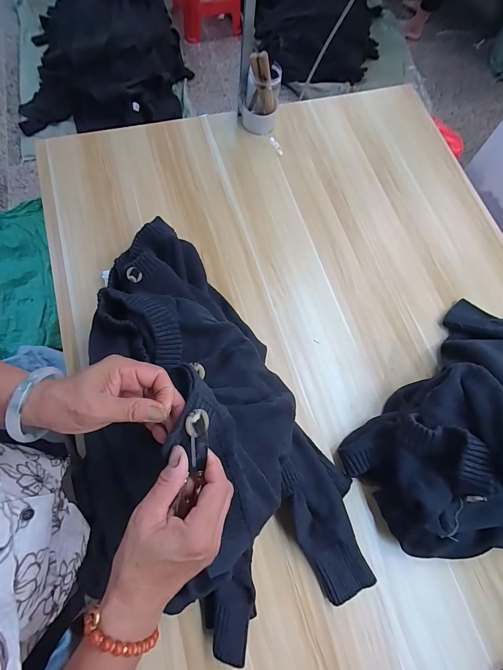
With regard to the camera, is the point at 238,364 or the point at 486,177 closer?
the point at 238,364

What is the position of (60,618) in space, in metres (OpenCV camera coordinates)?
(-0.225, 0.334, 0.340)

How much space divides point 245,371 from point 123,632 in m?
0.313

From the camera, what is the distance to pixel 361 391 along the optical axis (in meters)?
0.590

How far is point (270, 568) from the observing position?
1.553ft

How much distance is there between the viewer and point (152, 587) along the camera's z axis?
8.98 inches

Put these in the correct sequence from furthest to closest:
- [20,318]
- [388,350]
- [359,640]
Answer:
[20,318]
[388,350]
[359,640]

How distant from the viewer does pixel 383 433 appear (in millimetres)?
523

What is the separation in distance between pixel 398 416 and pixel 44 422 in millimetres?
518

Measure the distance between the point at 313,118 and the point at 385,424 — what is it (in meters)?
0.740

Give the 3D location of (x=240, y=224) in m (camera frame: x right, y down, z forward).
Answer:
(-0.027, -0.253, 0.717)

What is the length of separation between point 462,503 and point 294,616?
0.303 m

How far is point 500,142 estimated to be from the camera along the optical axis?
1361 mm

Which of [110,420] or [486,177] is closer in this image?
[110,420]

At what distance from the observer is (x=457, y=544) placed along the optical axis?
48.7 cm

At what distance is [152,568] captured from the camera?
226mm

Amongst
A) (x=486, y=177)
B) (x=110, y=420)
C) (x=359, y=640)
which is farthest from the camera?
(x=486, y=177)

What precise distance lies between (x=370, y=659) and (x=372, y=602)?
7.2cm

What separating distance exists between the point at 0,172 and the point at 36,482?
70.54 inches

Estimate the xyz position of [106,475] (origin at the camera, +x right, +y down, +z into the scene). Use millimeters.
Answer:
(-203, 196, 414)

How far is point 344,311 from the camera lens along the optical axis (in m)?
0.660

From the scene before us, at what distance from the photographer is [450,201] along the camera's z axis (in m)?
0.754

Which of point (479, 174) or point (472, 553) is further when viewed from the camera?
point (479, 174)
